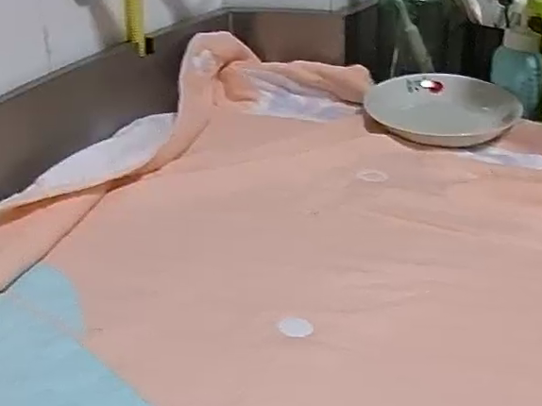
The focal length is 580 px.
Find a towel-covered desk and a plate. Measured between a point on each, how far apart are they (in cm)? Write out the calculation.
Towel-covered desk: at (310, 279), depth ≈ 41.5 cm
Plate: at (443, 110), depth ≈ 67.9 cm
Gap in the image plane ≈ 25.0 cm
Depth gap = 67.9 - 41.5 = 26.4 cm
Distance = √(gap in the image plane² + depth gap²) = √(25.0² + 26.4²) = 36.4 cm
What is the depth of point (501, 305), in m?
0.40
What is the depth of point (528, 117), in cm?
67.0
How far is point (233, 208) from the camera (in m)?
0.50
